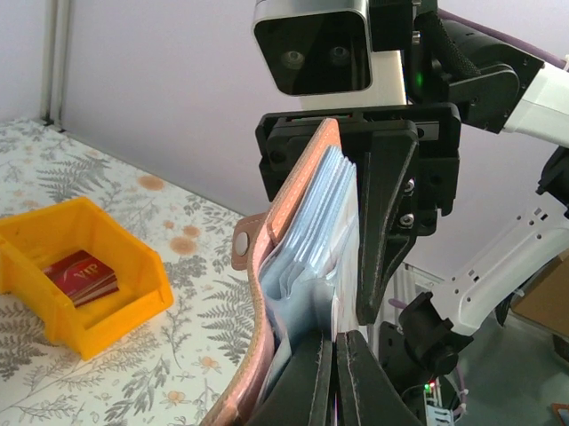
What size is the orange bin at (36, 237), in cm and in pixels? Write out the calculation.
Real span: about 18.2 cm
Edge pixels: (17, 215), (134, 327)
Apparent span = sqrt((134 - 17)^2 + (327 - 215)^2) = 162 px
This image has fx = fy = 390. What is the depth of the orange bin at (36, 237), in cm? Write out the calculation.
Depth = focal length * real span / apparent span = 390 * 18.2 / 162 = 43.8 cm
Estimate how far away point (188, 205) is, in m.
0.705
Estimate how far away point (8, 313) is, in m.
0.420
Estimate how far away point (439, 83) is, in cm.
24.2
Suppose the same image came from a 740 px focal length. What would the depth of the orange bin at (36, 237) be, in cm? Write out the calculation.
Depth = focal length * real span / apparent span = 740 * 18.2 / 162 = 83.1 cm
